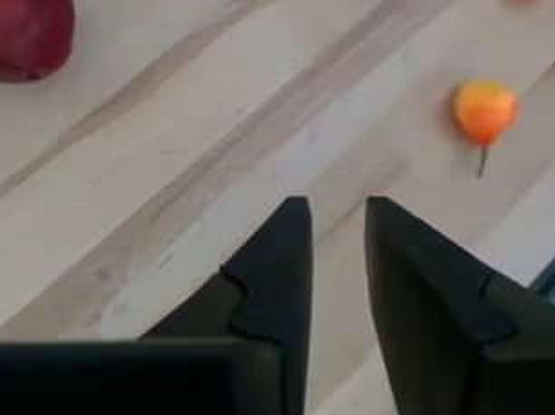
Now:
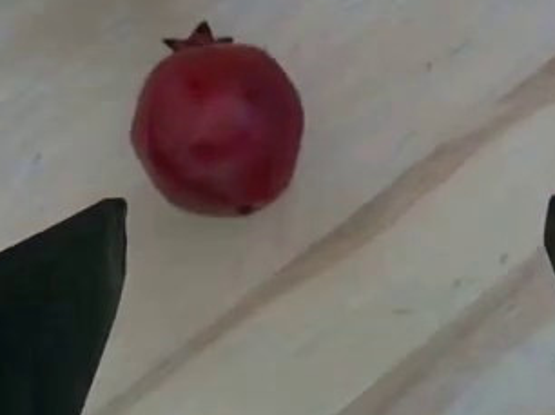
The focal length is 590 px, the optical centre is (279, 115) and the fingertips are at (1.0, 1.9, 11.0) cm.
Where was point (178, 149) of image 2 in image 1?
out of view
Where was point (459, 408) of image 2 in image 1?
[208, 216]
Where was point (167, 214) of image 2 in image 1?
out of view
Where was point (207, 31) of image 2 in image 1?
out of view
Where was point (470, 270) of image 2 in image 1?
[215, 120]
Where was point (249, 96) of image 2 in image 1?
out of view
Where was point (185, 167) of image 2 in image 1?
out of view
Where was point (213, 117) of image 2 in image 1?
[3, 11]
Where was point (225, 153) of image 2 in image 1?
[14, 36]
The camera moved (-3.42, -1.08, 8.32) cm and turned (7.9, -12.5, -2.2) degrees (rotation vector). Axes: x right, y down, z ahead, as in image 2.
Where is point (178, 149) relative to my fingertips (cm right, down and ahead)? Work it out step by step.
Same point in image 1: out of view, so can't triangulate
Depth ≈ 15.1 cm
Right of the camera = (x - centre x) · depth / focal length = (178 - 279) · 15.1 / 590 = -2.6 cm
Down from the camera = (y - centre y) · depth / focal length = (149 - 115) · 15.1 / 590 = 0.9 cm
From the fingertips = (right, down, depth) - fingertips = (-2.6, 0.9, 15.1) - (1.0, 1.9, 11.0) = (-3.6, -1.0, 4.1) cm
Would closing now pinch that exact spot? no
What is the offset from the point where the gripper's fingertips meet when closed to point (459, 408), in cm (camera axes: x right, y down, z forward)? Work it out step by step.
Same point in image 1: (208, 216)
Lens distortion: small
Corrected for the turn = (208, 216) rotated by (-7.9, 12.5, 2.2) degrees = (332, 302)
Disparity in x = 332 - 459 = -127 px
Pixels from centre = 332 - 279 = 53 px
Depth = (focal length · move right - pixels from centre · move ahead) / disparity = (590 · (-3.42) - 53 · 8.32) / (-127) = (-2017.8 - 440.96) / (-127) = -2458.76 / (-127) = 19.4 cm
Right of the camera ≈ 6.0 cm
Down from the camera ≈ 9.8 cm
From the fingertips = (right, down, depth) - fingertips = (6.0, 9.8, 19.4) - (1.0, 1.9, 11.0) = (5.0, 7.9, 8.4) cm
Would closing now pinch that exact spot? no
